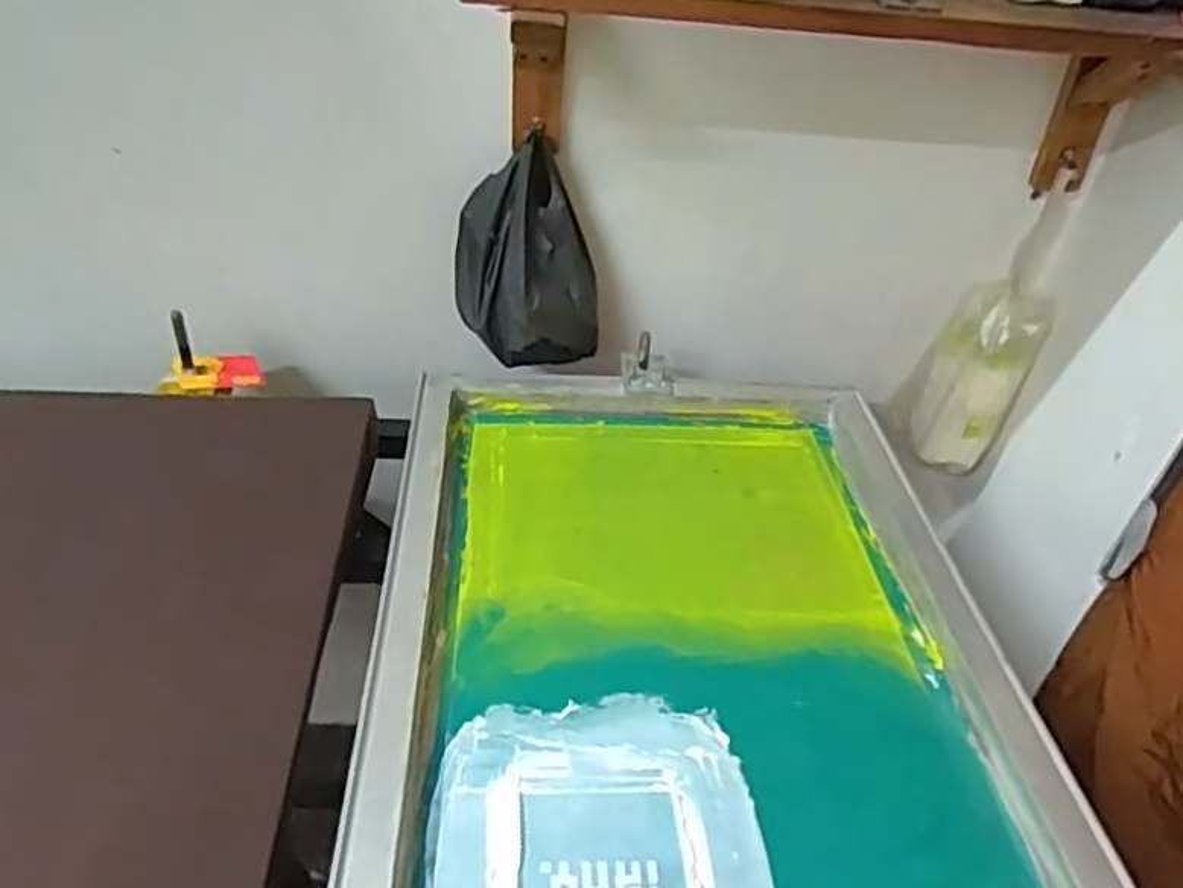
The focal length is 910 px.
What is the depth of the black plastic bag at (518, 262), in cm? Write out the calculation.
Opposite edges: (521, 144), (591, 357)
Real size ~ 23.6 cm
Size in the image = sqrt((591 - 521)**2 + (357 - 144)**2) = 224 px
Distance from the camera = focal length * real size / size in the image = 910 * 23.6 / 224 = 95.9 cm
